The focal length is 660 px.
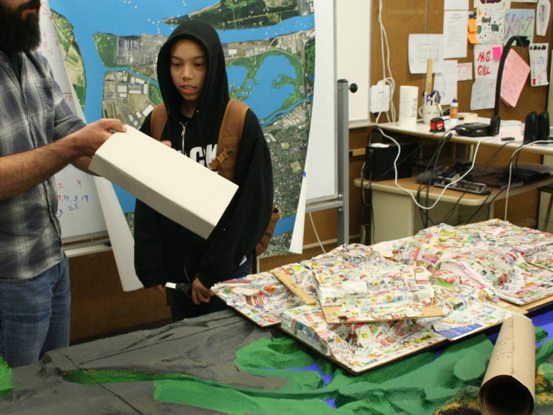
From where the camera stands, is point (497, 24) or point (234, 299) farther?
point (497, 24)

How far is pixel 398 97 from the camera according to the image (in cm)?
412

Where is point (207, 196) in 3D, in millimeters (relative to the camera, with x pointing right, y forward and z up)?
(-158, 1490, 25)

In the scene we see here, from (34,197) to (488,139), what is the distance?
2.56m

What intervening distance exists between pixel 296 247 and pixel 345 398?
1882 mm

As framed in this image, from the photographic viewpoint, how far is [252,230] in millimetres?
2047

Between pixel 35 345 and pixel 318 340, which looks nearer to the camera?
pixel 318 340

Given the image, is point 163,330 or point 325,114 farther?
point 325,114

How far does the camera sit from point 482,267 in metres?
1.85

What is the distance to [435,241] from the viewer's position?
203 cm

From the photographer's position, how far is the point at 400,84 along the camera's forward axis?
4.10m

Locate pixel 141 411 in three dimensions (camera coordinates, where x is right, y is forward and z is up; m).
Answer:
(-0.25, 1.21, -0.38)

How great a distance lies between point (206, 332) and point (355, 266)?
0.47 metres

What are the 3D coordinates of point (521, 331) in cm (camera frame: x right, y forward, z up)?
(51, 141, -26)

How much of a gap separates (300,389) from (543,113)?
261cm

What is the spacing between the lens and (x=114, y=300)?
313 cm

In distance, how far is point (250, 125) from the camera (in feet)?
6.72

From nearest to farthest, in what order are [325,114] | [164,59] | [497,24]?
[164,59]
[325,114]
[497,24]

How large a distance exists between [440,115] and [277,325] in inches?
108

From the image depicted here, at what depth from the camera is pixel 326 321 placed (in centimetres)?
150

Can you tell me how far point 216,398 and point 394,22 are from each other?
320cm

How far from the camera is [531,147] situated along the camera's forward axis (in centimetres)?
334

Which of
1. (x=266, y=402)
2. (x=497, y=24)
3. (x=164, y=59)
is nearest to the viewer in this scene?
(x=266, y=402)
